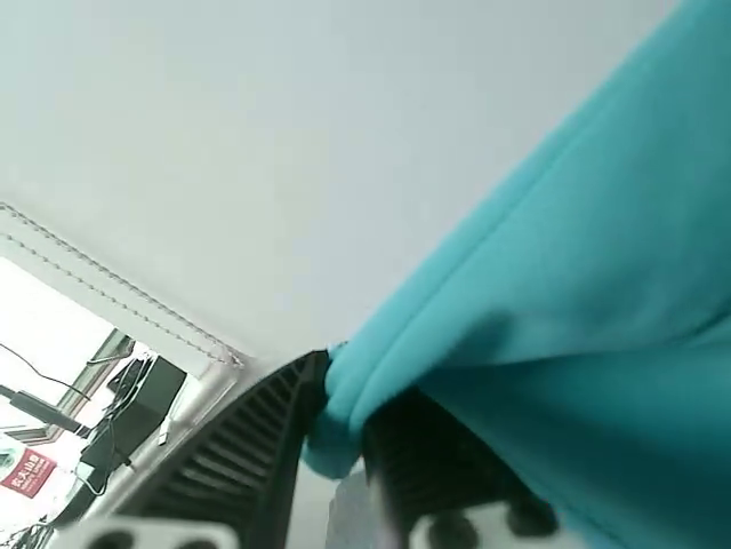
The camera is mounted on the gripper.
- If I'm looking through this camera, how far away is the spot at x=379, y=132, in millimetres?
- 657 mm
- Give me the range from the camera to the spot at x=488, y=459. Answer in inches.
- 3.7 in
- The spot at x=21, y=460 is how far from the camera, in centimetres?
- 125.1 cm
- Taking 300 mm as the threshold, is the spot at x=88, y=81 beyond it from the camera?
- yes
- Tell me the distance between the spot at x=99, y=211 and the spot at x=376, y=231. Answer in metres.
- 0.451 m
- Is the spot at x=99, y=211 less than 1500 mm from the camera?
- yes
